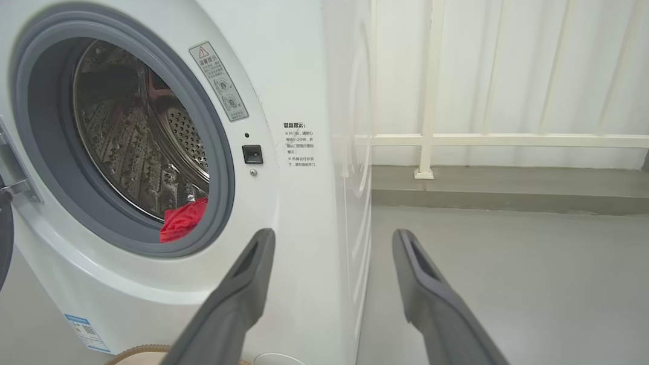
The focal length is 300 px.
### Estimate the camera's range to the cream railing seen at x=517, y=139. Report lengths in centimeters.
about 115 cm

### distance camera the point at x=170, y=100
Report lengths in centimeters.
about 75 cm

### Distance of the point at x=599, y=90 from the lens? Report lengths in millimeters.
about 1064 mm

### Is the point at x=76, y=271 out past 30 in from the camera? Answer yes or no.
no

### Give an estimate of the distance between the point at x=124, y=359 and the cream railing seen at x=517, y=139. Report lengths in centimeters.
about 136 cm

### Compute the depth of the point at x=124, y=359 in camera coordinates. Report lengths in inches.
about 18 in

